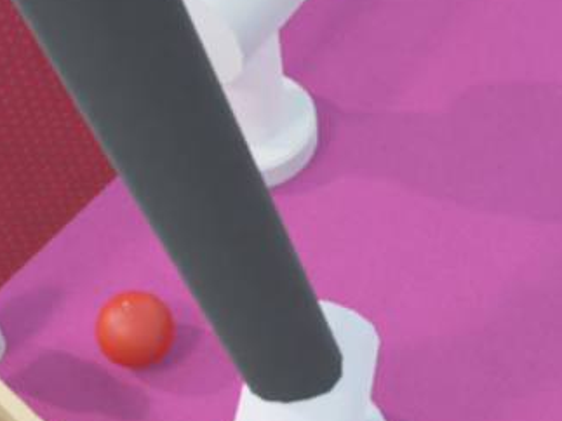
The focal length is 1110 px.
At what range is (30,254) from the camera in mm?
1639

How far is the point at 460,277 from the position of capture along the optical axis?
40.19 inches

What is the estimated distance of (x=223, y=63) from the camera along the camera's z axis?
96.8cm

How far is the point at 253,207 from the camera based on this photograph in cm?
63.1
